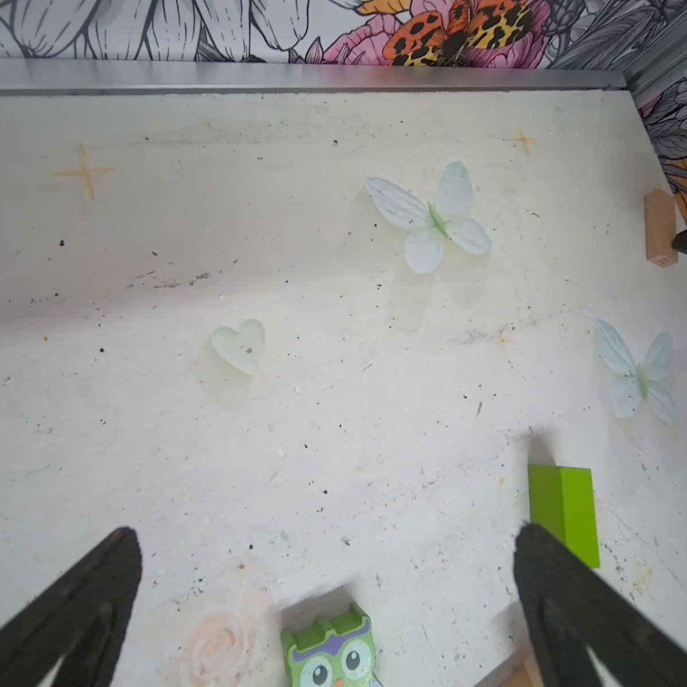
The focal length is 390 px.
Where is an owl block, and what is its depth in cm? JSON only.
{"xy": [330, 650], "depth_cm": 20.7}
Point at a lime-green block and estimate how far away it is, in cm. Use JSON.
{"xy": [559, 488], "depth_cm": 26.7}
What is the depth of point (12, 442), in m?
0.20
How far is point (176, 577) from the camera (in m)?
0.21
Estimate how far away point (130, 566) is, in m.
0.09
